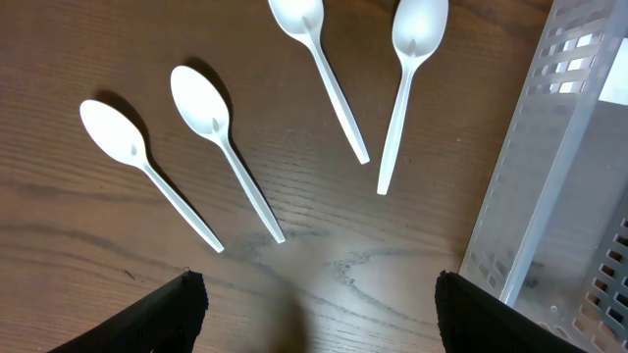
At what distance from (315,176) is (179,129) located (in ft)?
0.405

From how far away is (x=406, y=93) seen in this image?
0.249 metres

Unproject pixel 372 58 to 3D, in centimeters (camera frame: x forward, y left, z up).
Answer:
(24.8, -4.4, 9.3)

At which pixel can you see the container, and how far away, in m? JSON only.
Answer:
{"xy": [549, 196], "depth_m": 0.177}

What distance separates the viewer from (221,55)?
0.839 feet

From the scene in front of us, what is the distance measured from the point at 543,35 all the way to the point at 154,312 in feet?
0.966

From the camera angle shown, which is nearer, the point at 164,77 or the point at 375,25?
the point at 375,25

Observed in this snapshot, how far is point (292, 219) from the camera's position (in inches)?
11.14

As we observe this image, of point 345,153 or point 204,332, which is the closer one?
point 345,153

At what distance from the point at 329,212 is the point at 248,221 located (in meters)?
0.073

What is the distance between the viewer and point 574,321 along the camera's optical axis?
28.1 centimetres

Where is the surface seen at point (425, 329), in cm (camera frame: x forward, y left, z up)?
(29.9, -10.3, -14.4)

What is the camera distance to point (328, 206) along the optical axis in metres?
0.278

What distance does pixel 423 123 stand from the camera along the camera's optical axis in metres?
0.256

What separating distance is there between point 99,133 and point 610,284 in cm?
44.2

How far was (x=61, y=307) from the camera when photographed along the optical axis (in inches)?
12.76

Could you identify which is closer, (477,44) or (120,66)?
(477,44)

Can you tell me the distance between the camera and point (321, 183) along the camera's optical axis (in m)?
0.274
